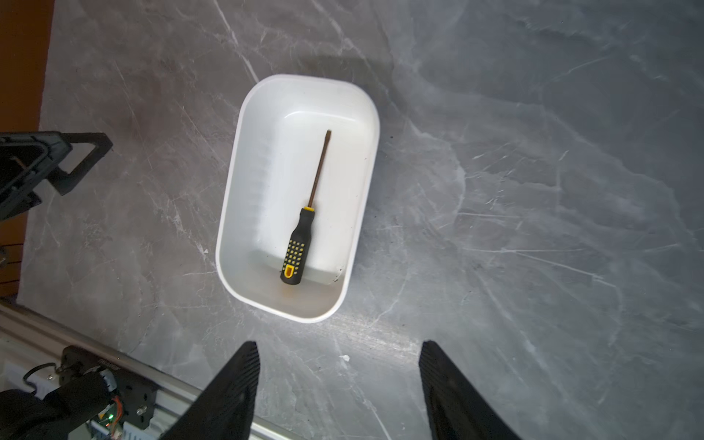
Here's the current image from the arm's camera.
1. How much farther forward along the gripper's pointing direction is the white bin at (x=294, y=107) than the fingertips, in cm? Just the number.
28.5
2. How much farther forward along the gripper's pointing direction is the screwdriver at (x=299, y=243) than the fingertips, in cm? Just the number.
19.9
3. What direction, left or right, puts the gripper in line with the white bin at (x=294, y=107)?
left
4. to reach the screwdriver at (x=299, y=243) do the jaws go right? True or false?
False
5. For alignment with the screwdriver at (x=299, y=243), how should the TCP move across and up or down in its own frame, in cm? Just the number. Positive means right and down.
-5.4, 8.2
